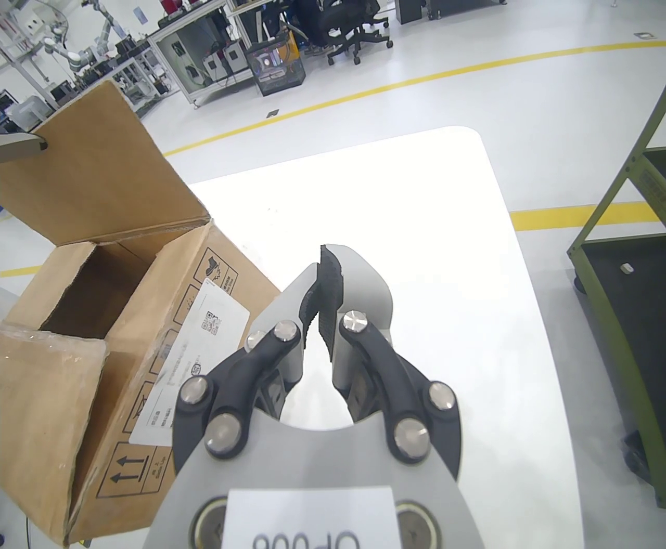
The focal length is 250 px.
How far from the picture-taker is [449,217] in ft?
1.11

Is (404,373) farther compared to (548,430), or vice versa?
(548,430)

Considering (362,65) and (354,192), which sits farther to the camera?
(362,65)

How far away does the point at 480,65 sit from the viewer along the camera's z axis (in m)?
1.72

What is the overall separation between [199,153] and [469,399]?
2722 millimetres

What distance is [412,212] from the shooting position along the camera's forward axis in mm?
365

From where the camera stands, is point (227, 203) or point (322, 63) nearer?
point (227, 203)

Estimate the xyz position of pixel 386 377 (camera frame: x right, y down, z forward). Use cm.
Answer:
(1.6, 3.3, 6.9)

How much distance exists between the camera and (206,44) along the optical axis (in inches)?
111.16

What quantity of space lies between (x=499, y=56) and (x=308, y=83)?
5.398 ft

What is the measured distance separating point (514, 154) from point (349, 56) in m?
2.19

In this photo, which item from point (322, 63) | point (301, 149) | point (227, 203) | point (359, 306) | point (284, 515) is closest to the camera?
point (284, 515)

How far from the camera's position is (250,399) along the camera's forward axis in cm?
6.5

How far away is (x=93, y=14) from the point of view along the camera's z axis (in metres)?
3.30

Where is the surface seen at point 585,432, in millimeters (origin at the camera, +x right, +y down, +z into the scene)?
(681, 455, 578)

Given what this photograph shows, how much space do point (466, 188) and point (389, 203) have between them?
0.365ft

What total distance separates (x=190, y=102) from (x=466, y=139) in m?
3.78

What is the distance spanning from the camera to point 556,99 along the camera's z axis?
130.5 cm

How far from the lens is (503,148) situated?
4.010ft

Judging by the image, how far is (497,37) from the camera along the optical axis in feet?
6.24

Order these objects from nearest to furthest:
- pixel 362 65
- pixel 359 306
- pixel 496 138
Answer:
pixel 359 306 < pixel 496 138 < pixel 362 65

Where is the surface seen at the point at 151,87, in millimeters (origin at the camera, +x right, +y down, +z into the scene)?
(-2919, -2880, 3950)

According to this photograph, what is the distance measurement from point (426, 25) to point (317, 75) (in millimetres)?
1270
